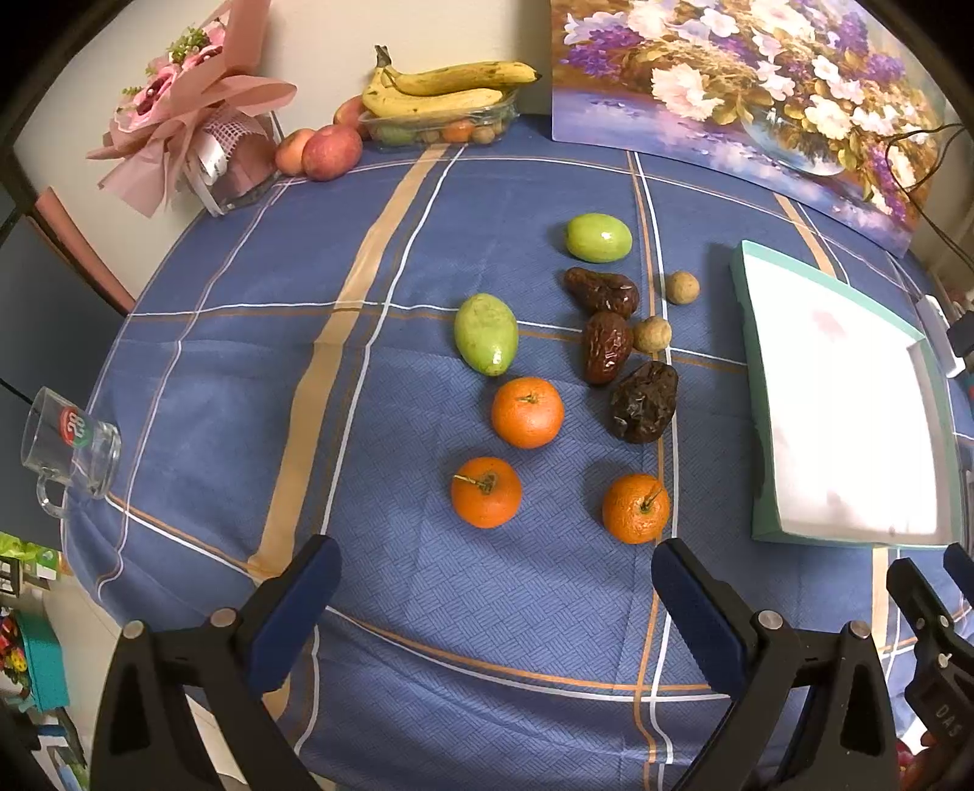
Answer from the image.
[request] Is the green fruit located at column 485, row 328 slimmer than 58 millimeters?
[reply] Yes
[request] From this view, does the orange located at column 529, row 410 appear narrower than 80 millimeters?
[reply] Yes
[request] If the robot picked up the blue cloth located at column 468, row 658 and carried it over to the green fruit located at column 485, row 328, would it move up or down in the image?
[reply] Up
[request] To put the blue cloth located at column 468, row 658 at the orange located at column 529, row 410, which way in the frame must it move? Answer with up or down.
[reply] Up
